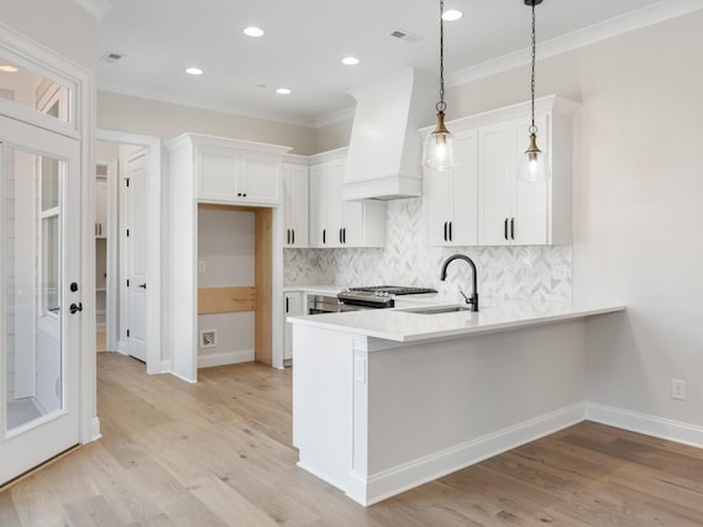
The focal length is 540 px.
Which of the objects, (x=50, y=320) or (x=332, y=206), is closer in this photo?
(x=50, y=320)

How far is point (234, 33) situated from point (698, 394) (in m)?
4.21

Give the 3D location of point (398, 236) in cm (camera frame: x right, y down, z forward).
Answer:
(50, -29, 570)

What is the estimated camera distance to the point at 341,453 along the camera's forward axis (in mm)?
2887

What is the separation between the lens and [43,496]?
284cm

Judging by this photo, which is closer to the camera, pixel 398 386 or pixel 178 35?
pixel 398 386

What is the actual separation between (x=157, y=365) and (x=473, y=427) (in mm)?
3741

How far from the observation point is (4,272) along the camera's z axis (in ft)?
9.80

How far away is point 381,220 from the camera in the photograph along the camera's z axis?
19.1 feet

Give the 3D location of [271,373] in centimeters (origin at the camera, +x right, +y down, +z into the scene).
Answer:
(-85, 117, 574)

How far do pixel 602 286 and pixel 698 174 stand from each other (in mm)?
997

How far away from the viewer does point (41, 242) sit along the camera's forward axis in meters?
3.31

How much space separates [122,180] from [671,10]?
609 cm

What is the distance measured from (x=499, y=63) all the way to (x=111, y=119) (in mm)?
3785

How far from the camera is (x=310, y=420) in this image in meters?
3.13

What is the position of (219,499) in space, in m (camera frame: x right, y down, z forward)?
(-0.68, 1.22, 2.80)

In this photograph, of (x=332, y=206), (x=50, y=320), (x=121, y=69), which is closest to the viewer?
(x=50, y=320)

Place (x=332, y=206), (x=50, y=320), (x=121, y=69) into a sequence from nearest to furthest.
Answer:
(x=50, y=320) → (x=121, y=69) → (x=332, y=206)

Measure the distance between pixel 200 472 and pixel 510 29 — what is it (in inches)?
145

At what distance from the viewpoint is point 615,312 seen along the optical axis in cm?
393

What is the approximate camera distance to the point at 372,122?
17.3 feet

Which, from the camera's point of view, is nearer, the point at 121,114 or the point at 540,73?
the point at 540,73

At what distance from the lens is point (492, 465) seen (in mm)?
3184
